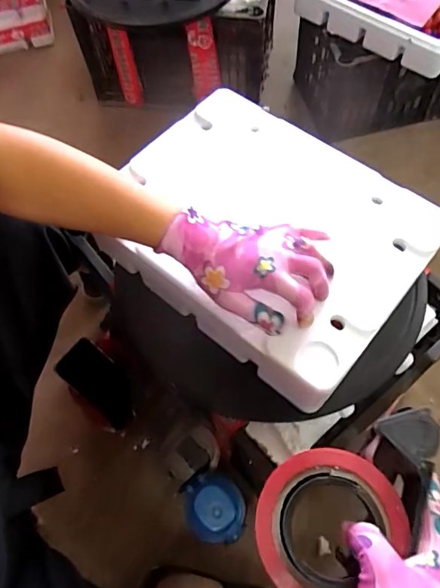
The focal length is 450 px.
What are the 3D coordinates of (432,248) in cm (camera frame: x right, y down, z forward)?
(22.8, -4.9, 48.3)

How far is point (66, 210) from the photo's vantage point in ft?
1.301

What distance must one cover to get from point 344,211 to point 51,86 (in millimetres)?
1271

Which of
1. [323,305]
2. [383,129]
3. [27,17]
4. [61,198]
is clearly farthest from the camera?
[27,17]

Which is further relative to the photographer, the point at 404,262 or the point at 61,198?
the point at 404,262

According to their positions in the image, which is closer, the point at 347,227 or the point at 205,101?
the point at 347,227

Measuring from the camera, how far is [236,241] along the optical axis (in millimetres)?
416

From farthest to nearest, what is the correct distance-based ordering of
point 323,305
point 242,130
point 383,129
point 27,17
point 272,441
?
point 27,17 > point 383,129 > point 242,130 > point 272,441 > point 323,305

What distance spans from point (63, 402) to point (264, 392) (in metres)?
0.448

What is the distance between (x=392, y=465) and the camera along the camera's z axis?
383mm

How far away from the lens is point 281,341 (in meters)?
0.441

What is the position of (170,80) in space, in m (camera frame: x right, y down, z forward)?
(-0.133, -0.568, 1.188)

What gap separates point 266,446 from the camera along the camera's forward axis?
511 millimetres

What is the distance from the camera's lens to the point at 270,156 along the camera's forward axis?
1.842 feet

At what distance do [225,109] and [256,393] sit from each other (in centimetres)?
35.9

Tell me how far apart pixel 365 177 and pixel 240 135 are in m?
0.163

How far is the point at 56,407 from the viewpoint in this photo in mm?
794

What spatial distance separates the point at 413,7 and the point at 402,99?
0.193 m

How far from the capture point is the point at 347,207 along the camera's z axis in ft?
1.712

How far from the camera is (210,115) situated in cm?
58.0

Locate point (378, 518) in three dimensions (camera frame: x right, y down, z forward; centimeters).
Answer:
(11.5, 16.3, 33.1)

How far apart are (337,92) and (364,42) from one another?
0.918 feet

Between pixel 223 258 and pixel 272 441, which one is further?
pixel 272 441
